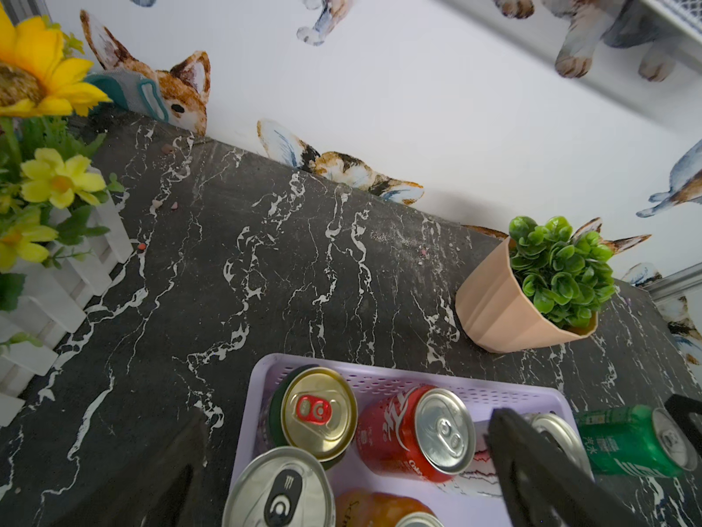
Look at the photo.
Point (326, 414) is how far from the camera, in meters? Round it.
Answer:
0.20 m
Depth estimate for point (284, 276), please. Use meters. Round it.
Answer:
0.37 m
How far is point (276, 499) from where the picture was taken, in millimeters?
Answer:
156 mm
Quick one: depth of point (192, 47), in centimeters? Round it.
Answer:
36 cm
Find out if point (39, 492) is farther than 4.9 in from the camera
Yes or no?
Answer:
yes
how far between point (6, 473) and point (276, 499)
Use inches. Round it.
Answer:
9 in
